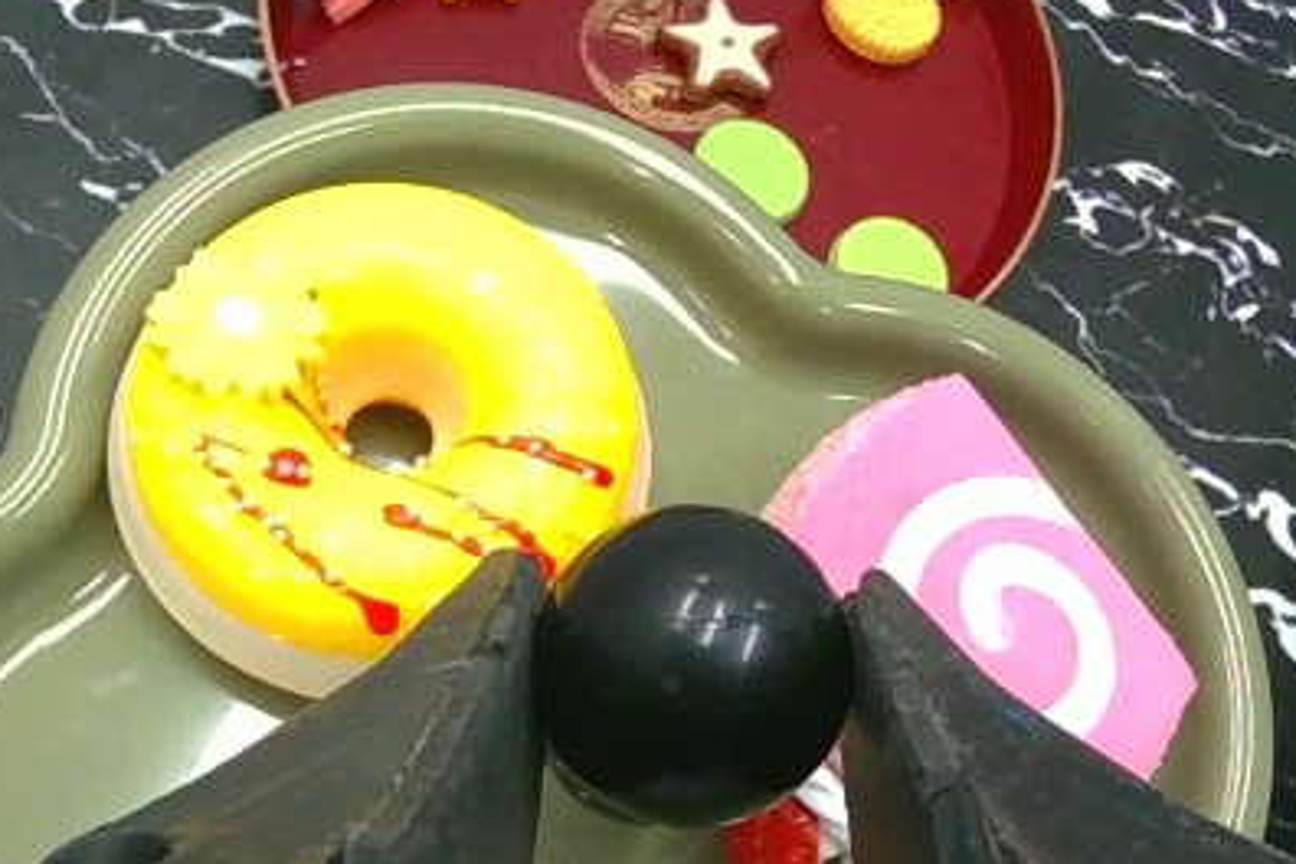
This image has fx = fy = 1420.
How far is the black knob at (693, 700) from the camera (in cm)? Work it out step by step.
Actual size ~ 2.8 cm
Edge pixels: (693, 508), (693, 826)
Size in pixels = 826 - 508 = 318 px
Distance = focal length * actual size / size in pixels = 1420 * 2.8 / 318 = 12.5 cm
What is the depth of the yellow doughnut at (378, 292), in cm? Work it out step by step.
Actual size ~ 6.4 cm
Edge pixels: (124, 541), (592, 292)
Size in pixels = sqrt((592 - 124)**2 + (541 - 292)**2) = 530 px
Distance = focal length * actual size / size in pixels = 1420 * 6.4 / 530 = 17.1 cm
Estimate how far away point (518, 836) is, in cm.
12.3
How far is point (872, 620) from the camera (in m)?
0.124
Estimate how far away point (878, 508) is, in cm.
17.7
